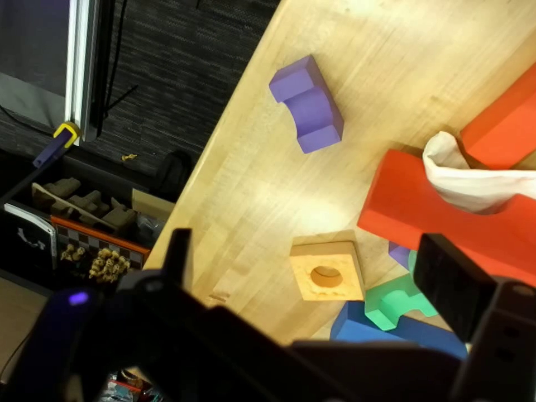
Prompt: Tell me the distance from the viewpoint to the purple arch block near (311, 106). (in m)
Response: ~0.380 m.

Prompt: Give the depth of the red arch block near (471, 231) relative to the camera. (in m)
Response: ~0.349 m.

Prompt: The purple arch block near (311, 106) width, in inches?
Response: ~1.6 in.

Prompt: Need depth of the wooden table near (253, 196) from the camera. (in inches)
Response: ~19.3 in.

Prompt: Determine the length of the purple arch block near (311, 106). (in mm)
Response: ~81 mm.

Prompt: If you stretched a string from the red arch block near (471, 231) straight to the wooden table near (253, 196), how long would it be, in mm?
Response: ~228 mm.

